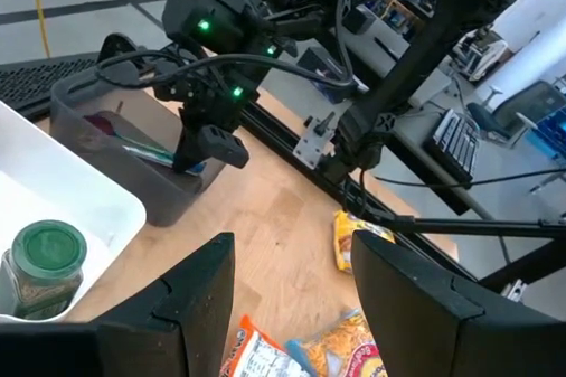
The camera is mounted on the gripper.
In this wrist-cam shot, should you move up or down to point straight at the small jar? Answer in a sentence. Judging by the wrist camera, the tool tip reaches alignment with the small jar by moving down.
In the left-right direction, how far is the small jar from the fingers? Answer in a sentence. I need to move sideways to line up with the small jar, and the move is 14.7 centimeters left.
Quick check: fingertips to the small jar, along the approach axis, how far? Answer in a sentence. Looking down the gripper's axis, the fingertips are behind the small jar by 10.3 centimeters.
